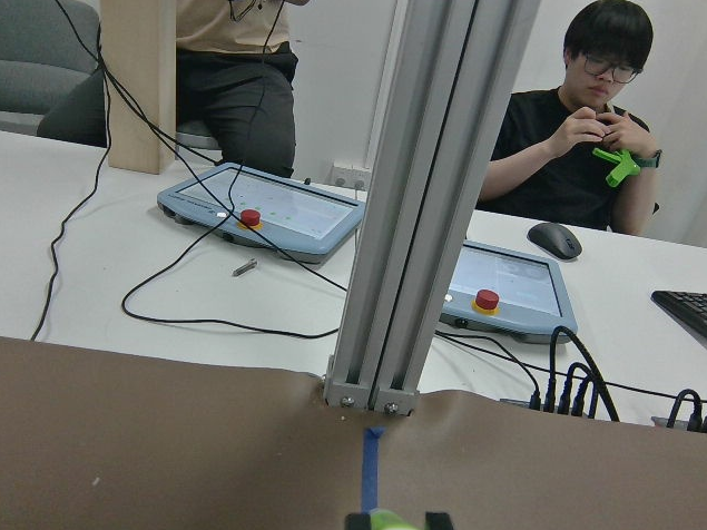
> Measure the seated person @ (576, 143) to the surface at (212, 139), straight line. Not visible? Then just say can't see it.
~883 mm
> Locate the white desk with one point. Not visible? Then just say can't see it.
(127, 284)
> What depth would a depth sensor at the camera report for the surface at (133, 200)?
~846 mm
